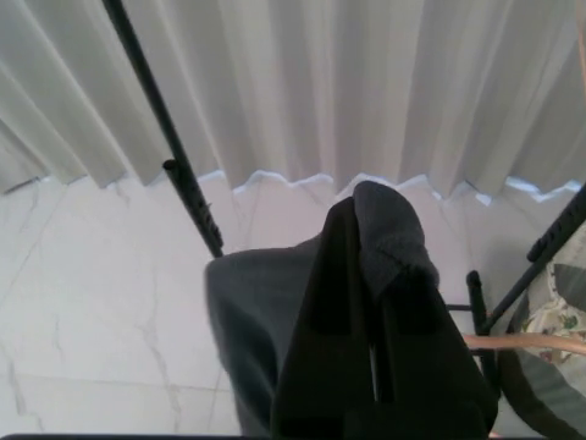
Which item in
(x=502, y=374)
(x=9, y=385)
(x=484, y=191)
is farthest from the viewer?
(x=484, y=191)

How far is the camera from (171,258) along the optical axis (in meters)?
1.441

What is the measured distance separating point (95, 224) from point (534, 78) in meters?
1.554

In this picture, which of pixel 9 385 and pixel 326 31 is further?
pixel 9 385

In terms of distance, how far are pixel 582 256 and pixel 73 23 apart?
1.475 meters

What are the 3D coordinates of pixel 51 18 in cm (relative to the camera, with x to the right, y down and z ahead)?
(-63.8, -53.6, 110.9)

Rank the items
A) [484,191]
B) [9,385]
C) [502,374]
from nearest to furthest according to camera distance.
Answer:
1. [502,374]
2. [9,385]
3. [484,191]

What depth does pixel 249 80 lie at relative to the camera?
1254 millimetres

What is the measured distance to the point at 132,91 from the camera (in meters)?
1.332

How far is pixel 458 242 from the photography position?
137.8 centimetres

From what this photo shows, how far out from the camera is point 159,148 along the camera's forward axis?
5.110ft

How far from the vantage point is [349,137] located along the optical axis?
1.371 m

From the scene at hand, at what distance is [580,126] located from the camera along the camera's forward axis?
46.49 inches

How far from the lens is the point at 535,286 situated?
0.846 m

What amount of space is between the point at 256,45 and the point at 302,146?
1.334 ft

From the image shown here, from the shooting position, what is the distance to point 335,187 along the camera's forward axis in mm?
1540

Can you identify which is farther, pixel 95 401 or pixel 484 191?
pixel 484 191

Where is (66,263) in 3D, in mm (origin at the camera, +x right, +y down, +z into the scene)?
(-798, 155, 1471)

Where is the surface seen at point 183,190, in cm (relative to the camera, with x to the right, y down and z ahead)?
(-19.2, -5.3, 72.6)

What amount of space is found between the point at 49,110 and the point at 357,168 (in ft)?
3.485

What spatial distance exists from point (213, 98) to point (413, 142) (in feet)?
2.248

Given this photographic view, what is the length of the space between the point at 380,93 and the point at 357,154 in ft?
0.889

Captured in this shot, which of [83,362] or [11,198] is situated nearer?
[83,362]
